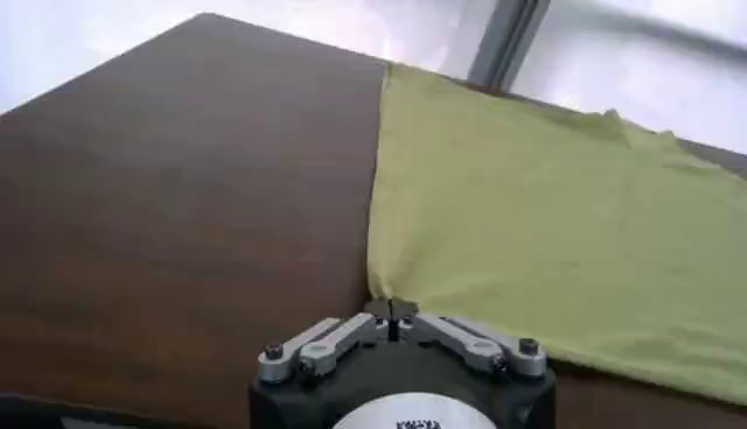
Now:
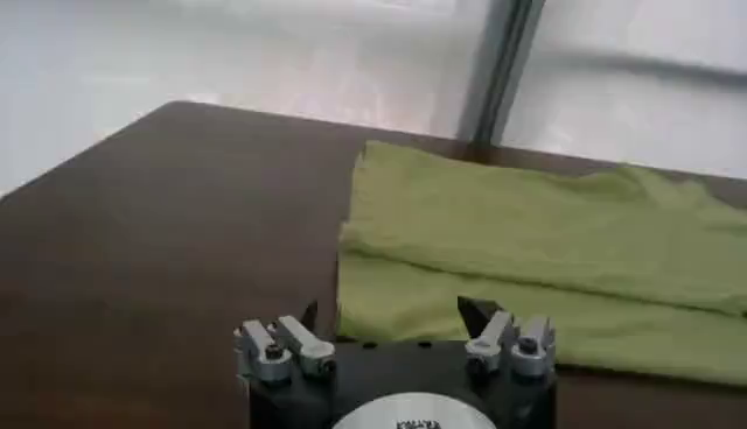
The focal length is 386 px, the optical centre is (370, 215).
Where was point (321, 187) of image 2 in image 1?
[347, 105]
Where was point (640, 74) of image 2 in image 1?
[652, 37]
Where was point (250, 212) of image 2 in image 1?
[286, 118]
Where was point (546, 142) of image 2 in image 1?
[552, 97]
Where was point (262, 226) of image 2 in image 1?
[297, 130]
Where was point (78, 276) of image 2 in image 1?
[150, 149]
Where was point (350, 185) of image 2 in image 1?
[373, 107]
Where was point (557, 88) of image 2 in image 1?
[571, 43]
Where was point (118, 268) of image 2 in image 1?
[181, 147]
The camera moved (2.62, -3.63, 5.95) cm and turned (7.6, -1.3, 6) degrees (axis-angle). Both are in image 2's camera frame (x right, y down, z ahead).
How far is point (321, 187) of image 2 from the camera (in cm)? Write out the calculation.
In image 1: (347, 105)
Lens distortion: small
Without the rotation = (347, 105) rotated by (-7.6, 1.3, -6) degrees = (348, 161)
Parallax in x = 348 - 321 = 27 px
Pixels from centre = 348 - 370 = -22 px
Depth = (focal length · move right - pixels from centre · move ahead) / parallax = (386 · 2.62 - (-22) · 5.95) / 27 = (1011.32 - (-130.9)) / 27 = 1142.22 / 27 = 42.3 cm
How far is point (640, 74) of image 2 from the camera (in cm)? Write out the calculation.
In image 1: (652, 37)
Lens distortion: small
Without the rotation = (652, 37) rotated by (-7.6, 1.3, -6) degrees = (633, 66)
Parallax in y = 66 - 74 = -8 px, too small to triangulate
Estimated depth ≈ 74.1 cm
